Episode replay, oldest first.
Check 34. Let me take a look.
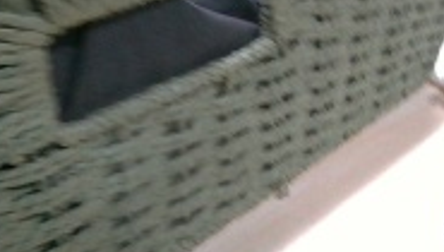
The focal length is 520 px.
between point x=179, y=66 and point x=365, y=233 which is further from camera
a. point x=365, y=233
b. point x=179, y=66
a

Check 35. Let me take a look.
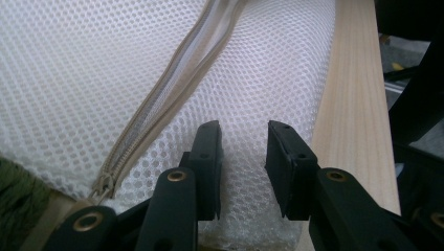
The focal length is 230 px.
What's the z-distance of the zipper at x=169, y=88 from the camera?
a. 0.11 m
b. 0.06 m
a

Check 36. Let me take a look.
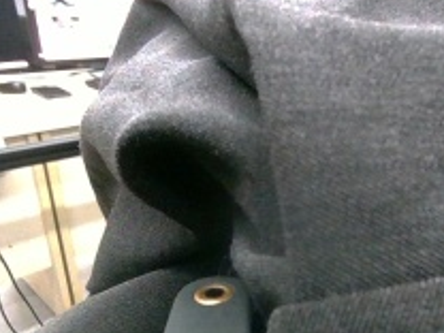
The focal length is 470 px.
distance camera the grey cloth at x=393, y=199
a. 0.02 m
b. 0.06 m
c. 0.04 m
b

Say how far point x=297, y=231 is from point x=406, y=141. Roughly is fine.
0.02 m

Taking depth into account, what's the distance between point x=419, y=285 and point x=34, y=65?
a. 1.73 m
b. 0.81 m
a

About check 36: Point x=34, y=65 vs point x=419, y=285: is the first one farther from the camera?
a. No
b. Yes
b

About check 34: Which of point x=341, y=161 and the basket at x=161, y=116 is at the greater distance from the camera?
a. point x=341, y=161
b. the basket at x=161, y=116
a

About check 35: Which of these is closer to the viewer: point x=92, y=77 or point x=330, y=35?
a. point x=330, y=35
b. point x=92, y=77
b

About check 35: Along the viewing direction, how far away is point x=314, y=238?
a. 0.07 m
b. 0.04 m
a

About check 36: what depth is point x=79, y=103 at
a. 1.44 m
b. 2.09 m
a

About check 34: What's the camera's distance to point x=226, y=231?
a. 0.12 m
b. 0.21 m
b

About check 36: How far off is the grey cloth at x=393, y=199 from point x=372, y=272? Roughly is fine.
0.01 m

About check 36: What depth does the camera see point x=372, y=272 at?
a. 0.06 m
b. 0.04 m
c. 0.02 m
a

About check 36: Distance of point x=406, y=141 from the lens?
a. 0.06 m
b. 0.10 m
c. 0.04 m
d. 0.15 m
a

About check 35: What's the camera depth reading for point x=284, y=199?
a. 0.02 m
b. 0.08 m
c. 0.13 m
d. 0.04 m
b

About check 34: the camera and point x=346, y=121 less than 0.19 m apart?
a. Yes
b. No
b

